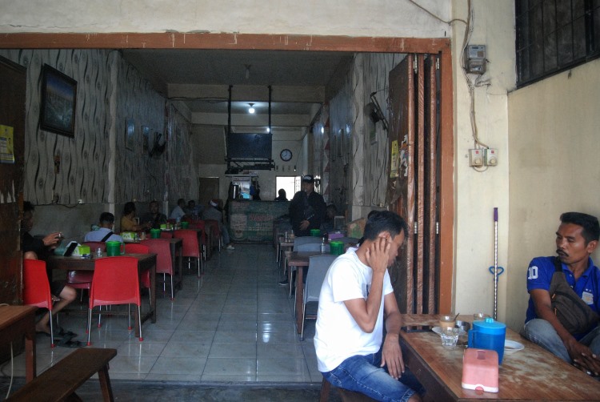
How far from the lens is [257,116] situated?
1552 centimetres

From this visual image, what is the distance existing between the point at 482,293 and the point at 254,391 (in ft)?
5.64

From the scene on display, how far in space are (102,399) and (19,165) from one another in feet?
6.49

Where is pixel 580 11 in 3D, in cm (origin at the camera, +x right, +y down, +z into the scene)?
(167, -113, 291)

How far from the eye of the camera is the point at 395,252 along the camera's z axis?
2270 mm

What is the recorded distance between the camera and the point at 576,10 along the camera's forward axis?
2.95 metres

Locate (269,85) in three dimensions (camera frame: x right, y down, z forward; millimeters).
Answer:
(-738, -2768, 11695)

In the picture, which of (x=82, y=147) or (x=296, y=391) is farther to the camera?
(x=82, y=147)

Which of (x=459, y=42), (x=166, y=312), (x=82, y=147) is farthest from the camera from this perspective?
(x=82, y=147)

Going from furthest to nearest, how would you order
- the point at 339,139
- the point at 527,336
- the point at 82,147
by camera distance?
1. the point at 339,139
2. the point at 82,147
3. the point at 527,336

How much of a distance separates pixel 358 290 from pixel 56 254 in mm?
3572

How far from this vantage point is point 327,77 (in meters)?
10.8

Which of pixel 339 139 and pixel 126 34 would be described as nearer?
pixel 126 34

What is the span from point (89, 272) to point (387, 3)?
396 centimetres

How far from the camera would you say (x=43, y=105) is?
5496 mm

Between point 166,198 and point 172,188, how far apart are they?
78cm

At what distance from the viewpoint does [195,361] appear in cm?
386

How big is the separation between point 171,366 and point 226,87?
9.02 meters

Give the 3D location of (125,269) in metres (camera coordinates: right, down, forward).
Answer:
(-1.53, 0.60, 4.27)

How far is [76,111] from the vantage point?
6465mm

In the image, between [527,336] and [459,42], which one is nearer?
[527,336]

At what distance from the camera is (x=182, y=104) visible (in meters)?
13.7

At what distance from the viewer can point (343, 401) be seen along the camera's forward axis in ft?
7.06
